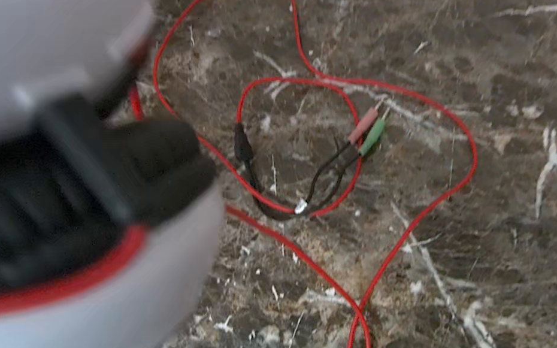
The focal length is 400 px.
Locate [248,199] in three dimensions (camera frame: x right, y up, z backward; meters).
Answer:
(-0.020, -0.020, -0.341)

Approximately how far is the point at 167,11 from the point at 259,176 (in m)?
0.217

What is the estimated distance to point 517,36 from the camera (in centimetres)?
31.3

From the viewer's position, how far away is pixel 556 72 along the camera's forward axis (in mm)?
289

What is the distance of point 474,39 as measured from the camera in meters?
0.326

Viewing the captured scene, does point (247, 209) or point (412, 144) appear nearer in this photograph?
point (412, 144)

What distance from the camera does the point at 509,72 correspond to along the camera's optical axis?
30.3cm

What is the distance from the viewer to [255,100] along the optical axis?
1.238 ft

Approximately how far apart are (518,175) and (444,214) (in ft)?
0.207

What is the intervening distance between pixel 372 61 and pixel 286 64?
0.080 m

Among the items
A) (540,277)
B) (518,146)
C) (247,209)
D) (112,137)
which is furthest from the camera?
(247,209)

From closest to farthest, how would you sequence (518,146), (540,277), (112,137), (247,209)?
(112,137)
(540,277)
(518,146)
(247,209)

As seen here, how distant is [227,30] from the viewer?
42.1cm

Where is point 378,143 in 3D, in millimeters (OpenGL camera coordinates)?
(83, 23, -320)

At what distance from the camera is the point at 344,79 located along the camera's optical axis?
0.353 meters

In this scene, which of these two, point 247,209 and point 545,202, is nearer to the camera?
point 545,202

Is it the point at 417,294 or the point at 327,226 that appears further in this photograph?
the point at 327,226

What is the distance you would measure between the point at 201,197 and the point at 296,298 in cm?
21.4

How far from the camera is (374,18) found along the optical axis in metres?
0.369

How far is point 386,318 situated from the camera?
269mm

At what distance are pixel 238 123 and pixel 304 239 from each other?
106 millimetres

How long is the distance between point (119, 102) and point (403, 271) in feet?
0.755

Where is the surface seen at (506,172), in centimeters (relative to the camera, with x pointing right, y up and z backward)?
(17.3, 0.1, -27.5)
